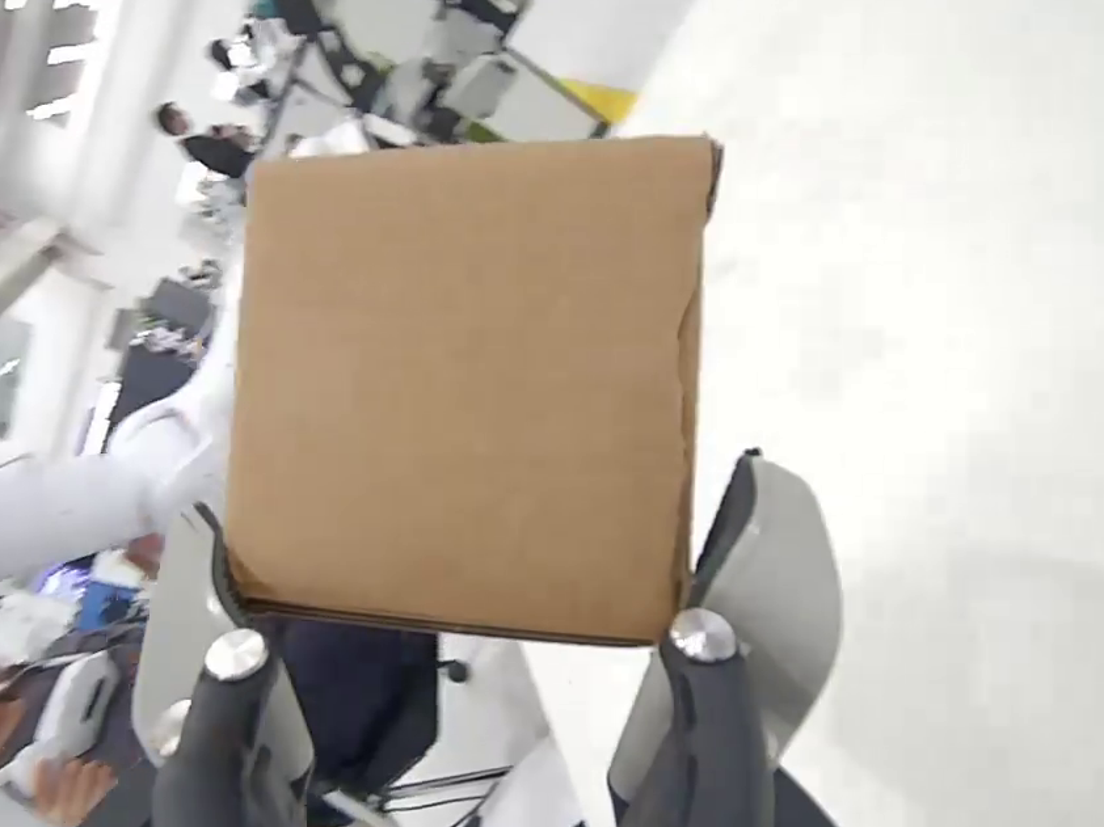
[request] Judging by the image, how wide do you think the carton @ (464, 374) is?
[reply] 8 cm.
